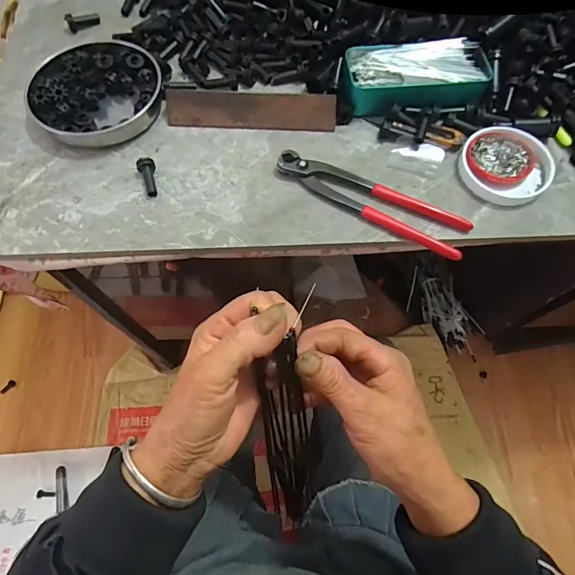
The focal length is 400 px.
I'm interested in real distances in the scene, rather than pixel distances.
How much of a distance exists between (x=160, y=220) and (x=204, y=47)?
0.796 feet

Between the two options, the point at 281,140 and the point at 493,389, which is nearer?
the point at 281,140

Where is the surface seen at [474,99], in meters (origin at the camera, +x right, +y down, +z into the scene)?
(0.211, -0.212, 0.448)

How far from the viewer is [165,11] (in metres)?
0.52

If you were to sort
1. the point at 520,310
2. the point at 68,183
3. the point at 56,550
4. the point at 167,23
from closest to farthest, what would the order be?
the point at 56,550 → the point at 68,183 → the point at 167,23 → the point at 520,310

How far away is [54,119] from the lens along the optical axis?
1.417ft

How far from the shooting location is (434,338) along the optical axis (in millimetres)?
1134

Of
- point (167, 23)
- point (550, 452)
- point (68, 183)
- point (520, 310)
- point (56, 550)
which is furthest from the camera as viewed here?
point (550, 452)

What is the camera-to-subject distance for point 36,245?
1.256ft

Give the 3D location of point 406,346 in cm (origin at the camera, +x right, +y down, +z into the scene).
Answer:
(34.4, 17.1, 114.7)

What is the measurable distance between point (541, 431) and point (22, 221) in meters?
1.25

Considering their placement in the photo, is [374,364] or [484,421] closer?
[374,364]

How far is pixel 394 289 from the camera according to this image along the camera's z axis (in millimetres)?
1206

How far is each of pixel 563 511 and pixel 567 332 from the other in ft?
1.54

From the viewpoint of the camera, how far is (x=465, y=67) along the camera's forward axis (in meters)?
0.44

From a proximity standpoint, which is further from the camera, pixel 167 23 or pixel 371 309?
pixel 371 309

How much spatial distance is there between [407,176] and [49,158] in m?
0.38

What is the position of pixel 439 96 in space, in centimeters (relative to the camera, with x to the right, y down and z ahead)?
(16.7, -21.0, 43.7)

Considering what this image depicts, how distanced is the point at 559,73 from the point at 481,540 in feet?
1.59

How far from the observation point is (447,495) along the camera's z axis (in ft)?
0.80

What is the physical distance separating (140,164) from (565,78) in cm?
48.0

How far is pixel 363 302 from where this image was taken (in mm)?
1195

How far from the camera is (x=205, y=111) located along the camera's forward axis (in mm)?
442
